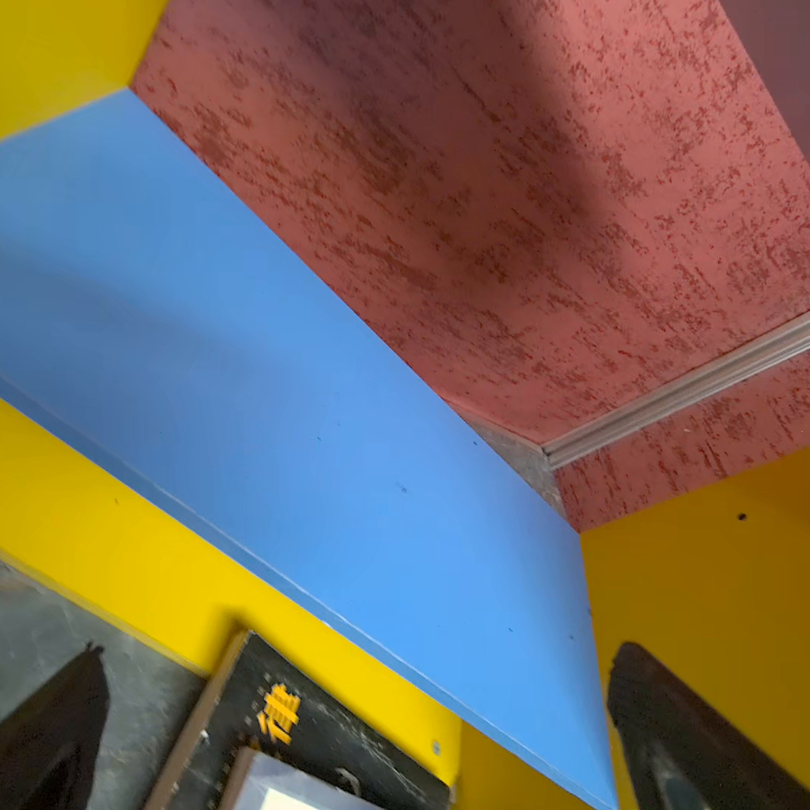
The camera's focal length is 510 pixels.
1. In which horizontal direction in the image must the black book be moved to line up with the gripper?
right
2. Keeping the black book where it is, which way must the blue board at pixel (x=71, y=261) be moved to reach it, right or left?
right
3. If the blue board at pixel (x=71, y=261) were slid to the black book, which way would it move in the image, down or up?
down
4. would the gripper's fingertips end up short of the black book after going 6 cm forward?
yes
